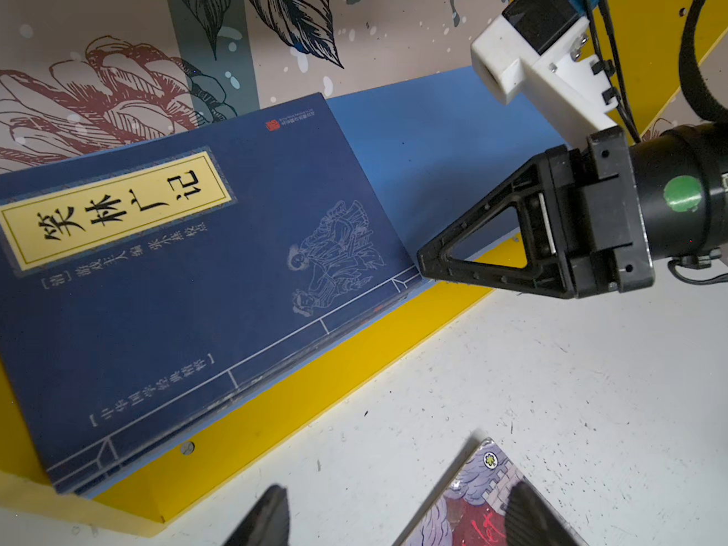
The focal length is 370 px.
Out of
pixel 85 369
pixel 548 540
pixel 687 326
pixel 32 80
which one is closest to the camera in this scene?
pixel 548 540

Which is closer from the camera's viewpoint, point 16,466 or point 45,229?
point 16,466

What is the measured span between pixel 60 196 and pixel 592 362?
0.482m

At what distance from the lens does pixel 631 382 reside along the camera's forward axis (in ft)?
1.324

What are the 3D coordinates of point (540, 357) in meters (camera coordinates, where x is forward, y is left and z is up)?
(0.406, -0.201, -0.090)

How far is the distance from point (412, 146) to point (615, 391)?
33.7 centimetres

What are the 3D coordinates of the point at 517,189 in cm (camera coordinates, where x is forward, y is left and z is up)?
(17.9, -7.6, 3.8)

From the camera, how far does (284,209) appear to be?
21.7cm

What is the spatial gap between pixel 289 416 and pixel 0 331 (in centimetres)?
20.6

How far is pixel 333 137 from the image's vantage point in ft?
0.786

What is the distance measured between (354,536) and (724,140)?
1.084 ft

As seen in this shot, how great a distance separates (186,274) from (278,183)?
0.069 meters

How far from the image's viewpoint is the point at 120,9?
413mm

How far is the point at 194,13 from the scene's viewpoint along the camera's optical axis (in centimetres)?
44.9

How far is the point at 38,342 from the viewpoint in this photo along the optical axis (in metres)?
0.164

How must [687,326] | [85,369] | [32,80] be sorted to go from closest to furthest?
[85,369], [32,80], [687,326]

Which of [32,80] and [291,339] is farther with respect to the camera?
[32,80]

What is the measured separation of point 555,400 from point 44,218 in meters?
0.426

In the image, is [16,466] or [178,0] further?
[178,0]

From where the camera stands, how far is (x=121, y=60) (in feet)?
1.449

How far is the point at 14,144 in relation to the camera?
17.25 inches

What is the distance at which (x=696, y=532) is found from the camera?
0.322 meters

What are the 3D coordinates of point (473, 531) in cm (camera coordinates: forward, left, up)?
(29.6, -9.1, -19.9)
